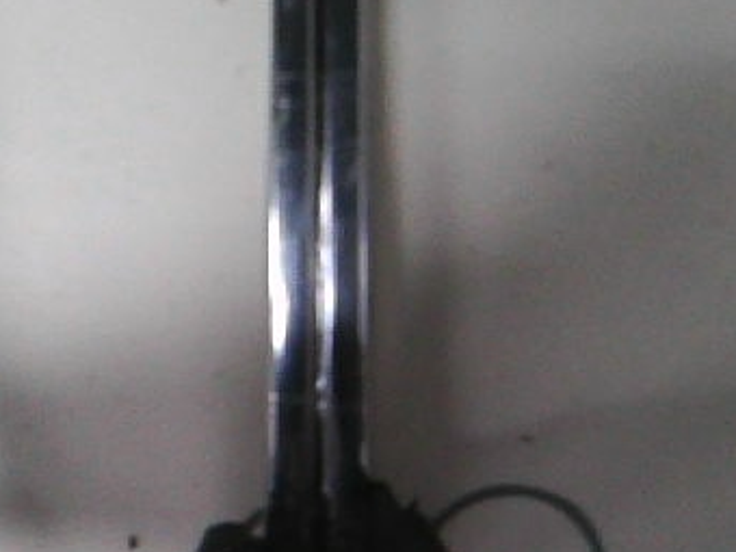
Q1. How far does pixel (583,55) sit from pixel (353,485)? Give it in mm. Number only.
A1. 53

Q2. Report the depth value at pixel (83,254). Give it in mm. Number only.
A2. 120

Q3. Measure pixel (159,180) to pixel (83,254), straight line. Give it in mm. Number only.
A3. 12

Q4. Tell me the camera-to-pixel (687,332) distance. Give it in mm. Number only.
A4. 122

